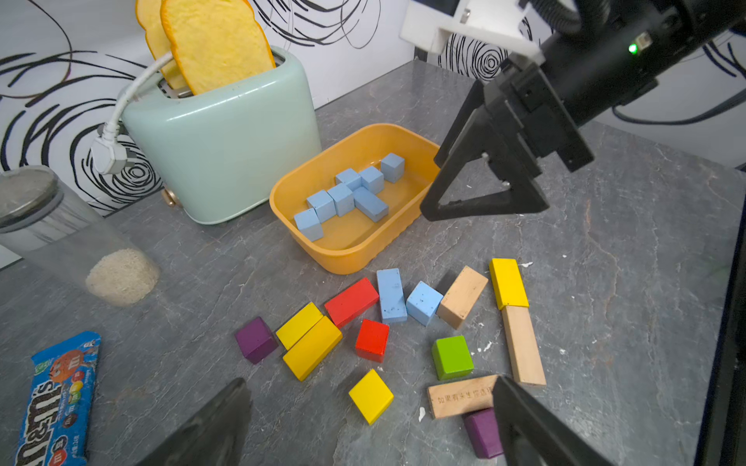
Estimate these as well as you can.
Prompt: What's the straight-line gap from fingertip to the blue oblong block, in inches?
Response: around 8.5 inches

Prompt: What's the straight-line gap from fingertip to the blue cube, in inches?
Response: around 7.9 inches

